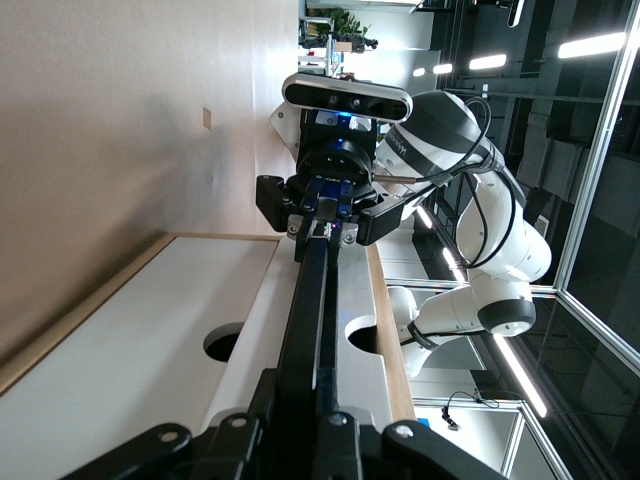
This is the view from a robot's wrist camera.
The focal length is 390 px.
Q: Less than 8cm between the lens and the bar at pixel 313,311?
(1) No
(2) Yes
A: (1)
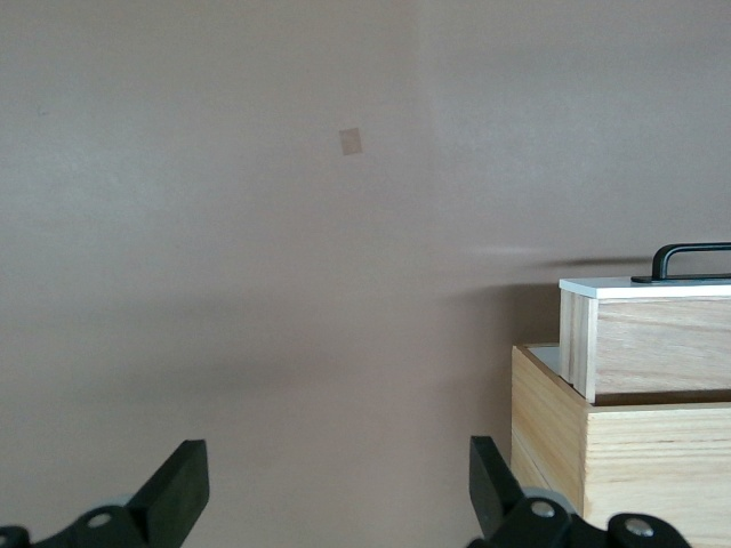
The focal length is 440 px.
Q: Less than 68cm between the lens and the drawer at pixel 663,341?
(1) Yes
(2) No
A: (1)
